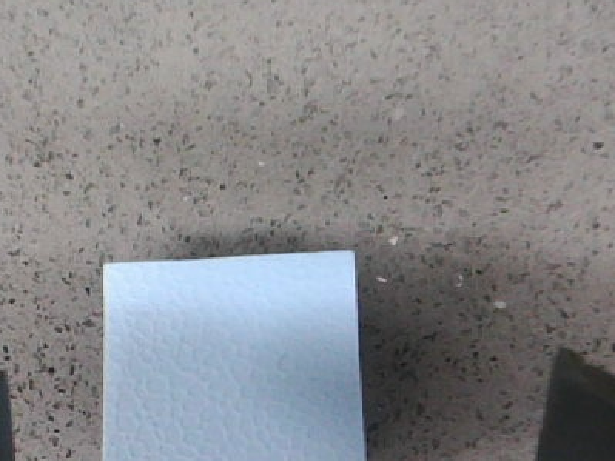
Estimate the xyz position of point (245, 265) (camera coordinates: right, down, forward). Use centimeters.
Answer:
(-1.5, 0.8, 18.0)

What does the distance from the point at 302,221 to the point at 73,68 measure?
0.096 meters

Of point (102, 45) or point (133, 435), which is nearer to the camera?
point (133, 435)

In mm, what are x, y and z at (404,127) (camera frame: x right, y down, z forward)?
(32, -34, 252)

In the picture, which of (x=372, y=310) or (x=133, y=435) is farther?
(x=372, y=310)

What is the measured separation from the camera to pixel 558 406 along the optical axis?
0.097 metres

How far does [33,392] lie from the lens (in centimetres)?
23.3

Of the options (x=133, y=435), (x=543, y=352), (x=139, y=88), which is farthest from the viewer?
(x=139, y=88)

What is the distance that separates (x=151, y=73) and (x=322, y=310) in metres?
0.122

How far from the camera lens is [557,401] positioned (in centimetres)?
9.8

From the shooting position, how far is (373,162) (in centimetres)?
24.9

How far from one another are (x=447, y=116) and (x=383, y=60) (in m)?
0.029

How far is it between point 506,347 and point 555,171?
5.9 cm

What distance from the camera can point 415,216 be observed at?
244mm

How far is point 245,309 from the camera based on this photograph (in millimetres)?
177

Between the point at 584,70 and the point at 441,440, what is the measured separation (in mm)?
129

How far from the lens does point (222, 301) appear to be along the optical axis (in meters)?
0.178

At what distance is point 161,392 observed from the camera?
0.566 feet

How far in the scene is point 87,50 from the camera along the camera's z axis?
26.0cm

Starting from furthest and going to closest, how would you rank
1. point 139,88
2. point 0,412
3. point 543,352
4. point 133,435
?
point 139,88 → point 543,352 → point 133,435 → point 0,412

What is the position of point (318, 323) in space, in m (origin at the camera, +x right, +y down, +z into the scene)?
(0.003, 0.022, 0.176)

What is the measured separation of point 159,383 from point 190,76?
0.399 ft

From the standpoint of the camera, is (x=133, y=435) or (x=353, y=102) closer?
(x=133, y=435)
